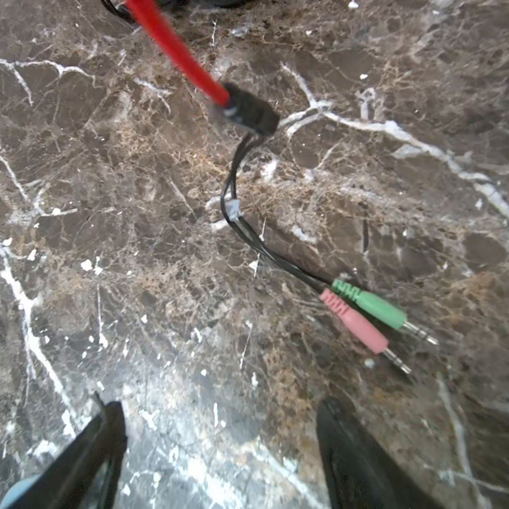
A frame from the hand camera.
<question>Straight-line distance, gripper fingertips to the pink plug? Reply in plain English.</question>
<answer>The distance from the fingertips to the pink plug is 7.9 cm.</answer>
